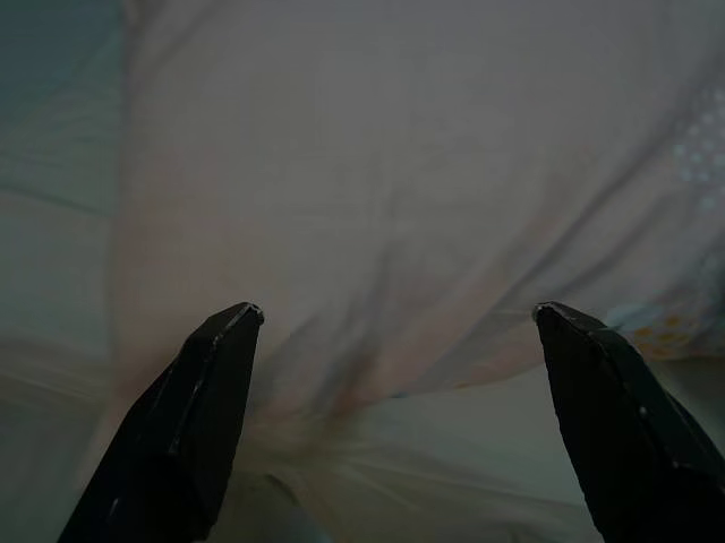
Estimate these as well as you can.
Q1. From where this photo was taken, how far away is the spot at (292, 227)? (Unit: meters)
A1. 0.207 m

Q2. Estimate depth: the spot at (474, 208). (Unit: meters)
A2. 0.214 m

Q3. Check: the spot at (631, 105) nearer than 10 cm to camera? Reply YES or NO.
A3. NO

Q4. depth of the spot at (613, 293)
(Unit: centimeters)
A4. 24.1 cm

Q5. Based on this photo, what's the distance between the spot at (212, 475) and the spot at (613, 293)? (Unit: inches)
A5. 8.9 in

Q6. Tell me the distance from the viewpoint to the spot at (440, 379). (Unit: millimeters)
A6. 271 mm

